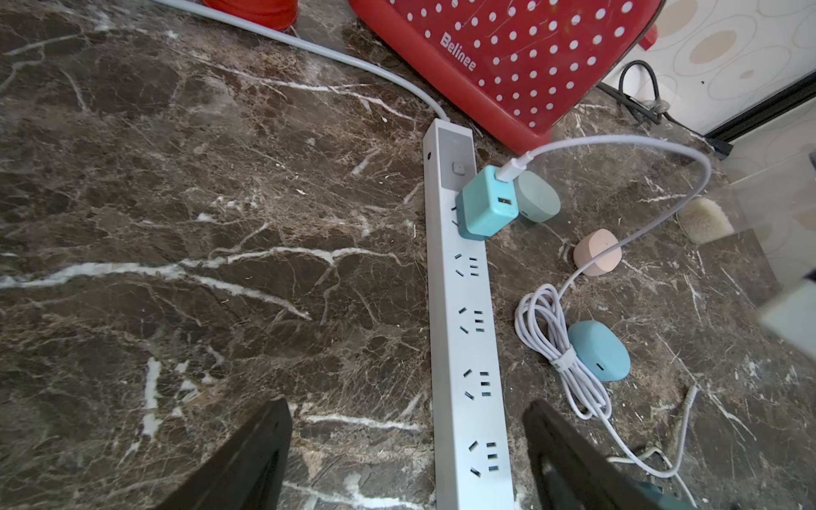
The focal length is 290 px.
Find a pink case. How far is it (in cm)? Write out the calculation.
Position in the image: (596, 251)
Endpoints: (588, 235), (606, 272)
Span in pixels = √((606 - 588)² + (272 - 235)²) = 41 px
Physical span ≈ 4.3 cm
Distance = focal length · physical span / span in pixels = 290 · 4.3 / 41 = 30.4 cm
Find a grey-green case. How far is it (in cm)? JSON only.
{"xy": [537, 199], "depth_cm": 30.6}
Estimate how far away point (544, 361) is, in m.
0.27
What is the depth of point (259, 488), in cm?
8.1
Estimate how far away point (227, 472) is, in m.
0.07
